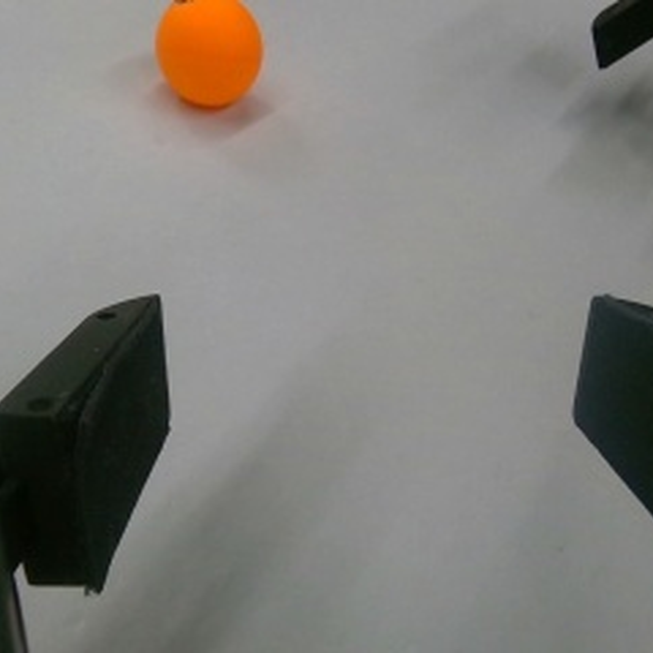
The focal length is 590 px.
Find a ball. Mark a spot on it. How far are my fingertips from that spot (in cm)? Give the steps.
Where the fingertips would meet: at (365, 337), depth ≈ 11.2 cm
Ball: at (208, 50), depth ≈ 20.8 cm
Ahead = object depth − fingertip depth = 20.8 − 11.2 = 9.6 cm
Right of the fingertips ≈ -4.7 cm
Down from the fingertips ≈ -10.0 cm
Total distance = √(ahead² + right² + down²) = √(9.6² + (-4.7)² + (-10.0)²) = 14.6 cm
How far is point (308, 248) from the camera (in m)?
0.200
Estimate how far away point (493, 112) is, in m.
0.279
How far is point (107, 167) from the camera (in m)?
0.204
